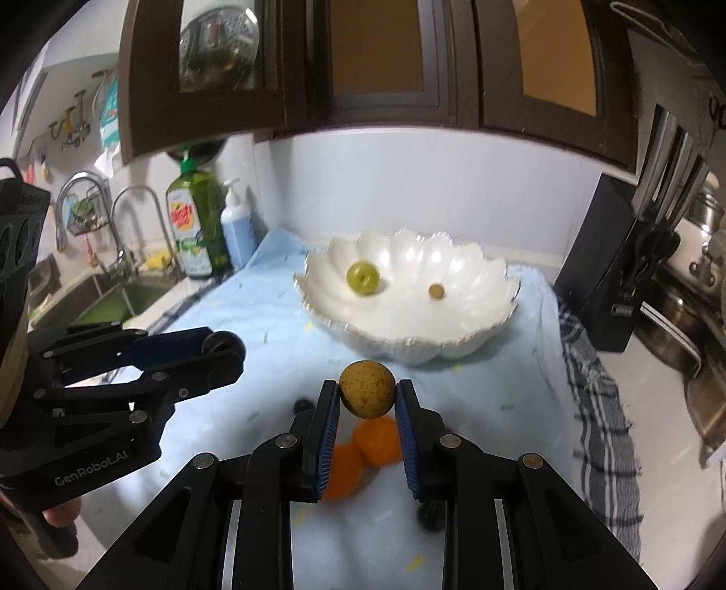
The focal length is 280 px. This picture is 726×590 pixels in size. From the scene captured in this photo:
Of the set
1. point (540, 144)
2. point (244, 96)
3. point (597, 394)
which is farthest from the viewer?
point (540, 144)

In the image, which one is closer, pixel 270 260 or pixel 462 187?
pixel 462 187

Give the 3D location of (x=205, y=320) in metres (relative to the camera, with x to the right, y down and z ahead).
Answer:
(-0.247, 0.012, 0.379)

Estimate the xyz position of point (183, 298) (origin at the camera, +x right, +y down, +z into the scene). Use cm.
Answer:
(-33.8, -2.5, 43.6)

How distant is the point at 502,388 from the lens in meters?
0.258

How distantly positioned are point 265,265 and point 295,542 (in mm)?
476

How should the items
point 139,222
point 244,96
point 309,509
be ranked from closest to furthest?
point 309,509, point 244,96, point 139,222

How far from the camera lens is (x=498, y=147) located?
1.144 feet

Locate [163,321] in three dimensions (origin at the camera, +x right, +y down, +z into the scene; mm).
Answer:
(-347, 15, 384)

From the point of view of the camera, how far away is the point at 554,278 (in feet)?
1.386

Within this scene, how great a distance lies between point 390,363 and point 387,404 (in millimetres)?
189

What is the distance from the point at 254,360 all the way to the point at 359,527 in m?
0.223

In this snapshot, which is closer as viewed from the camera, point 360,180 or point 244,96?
point 244,96

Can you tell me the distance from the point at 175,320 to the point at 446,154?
51.2 cm

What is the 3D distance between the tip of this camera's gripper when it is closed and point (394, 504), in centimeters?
12.1

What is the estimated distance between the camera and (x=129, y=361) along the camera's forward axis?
0.107m

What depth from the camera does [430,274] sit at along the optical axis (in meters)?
0.434

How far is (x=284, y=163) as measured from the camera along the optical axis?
445 millimetres

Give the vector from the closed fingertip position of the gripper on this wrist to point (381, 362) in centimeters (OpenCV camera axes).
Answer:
(1.4, 1.9, 17.5)

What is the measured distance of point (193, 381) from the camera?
107 mm

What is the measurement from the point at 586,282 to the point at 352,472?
376 millimetres

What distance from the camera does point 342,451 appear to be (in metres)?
0.181

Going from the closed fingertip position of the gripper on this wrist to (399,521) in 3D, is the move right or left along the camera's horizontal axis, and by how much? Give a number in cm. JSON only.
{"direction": "right", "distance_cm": 2.3}

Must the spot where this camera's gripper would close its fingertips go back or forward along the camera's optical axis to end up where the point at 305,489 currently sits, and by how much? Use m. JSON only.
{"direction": "back", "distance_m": 0.065}

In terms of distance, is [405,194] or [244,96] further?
[405,194]

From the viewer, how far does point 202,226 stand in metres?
0.442

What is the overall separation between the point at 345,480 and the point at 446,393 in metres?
0.138
